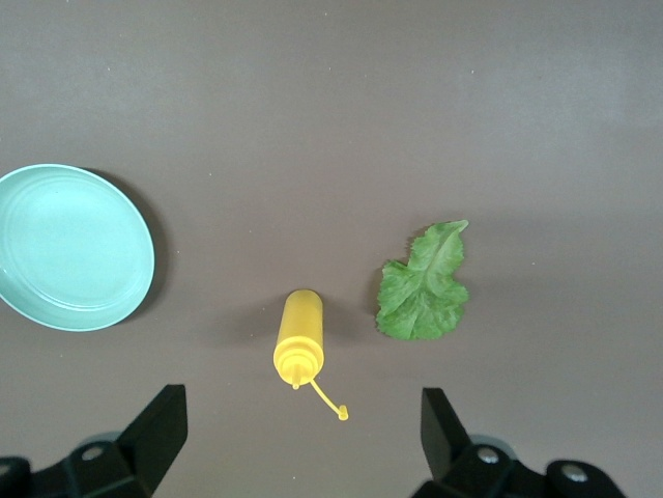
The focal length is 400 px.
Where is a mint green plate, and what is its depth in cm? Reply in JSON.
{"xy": [77, 249], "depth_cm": 47.5}
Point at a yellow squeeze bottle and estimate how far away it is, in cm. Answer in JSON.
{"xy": [297, 353], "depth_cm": 36.6}
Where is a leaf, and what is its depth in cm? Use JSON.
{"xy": [420, 296], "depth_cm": 50.1}
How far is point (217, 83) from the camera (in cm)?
43.7
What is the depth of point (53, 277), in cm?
48.2
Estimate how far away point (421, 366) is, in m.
0.54
